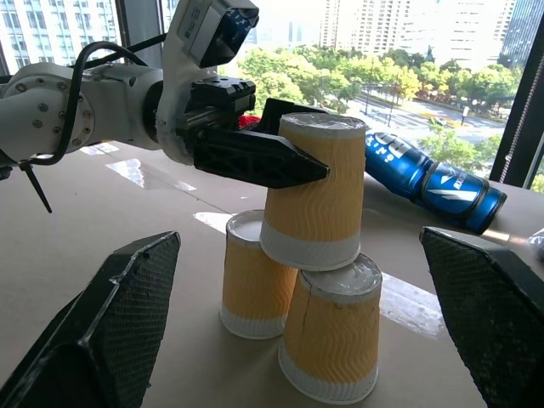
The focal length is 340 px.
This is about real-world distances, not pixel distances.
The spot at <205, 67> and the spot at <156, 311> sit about 16.6 centimetres from each other.
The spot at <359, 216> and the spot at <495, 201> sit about 28.2 centimetres from each other.
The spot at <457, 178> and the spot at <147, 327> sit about 43.0 centimetres from each other.
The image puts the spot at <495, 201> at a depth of 39.1 centimetres.
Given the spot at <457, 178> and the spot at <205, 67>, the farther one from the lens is the spot at <457, 178>.
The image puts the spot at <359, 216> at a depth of 20.6 centimetres.
